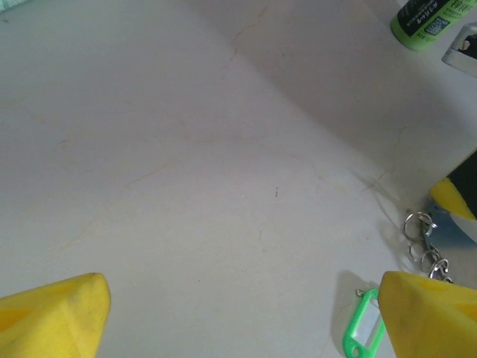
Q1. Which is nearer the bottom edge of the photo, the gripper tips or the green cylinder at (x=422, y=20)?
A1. the gripper tips

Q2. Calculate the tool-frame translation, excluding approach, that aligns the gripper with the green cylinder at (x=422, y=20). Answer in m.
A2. right 0.179 metres, up 0.089 metres

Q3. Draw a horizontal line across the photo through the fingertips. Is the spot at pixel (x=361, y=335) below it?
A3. yes

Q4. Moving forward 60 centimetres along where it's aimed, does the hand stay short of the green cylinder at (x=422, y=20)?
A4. no

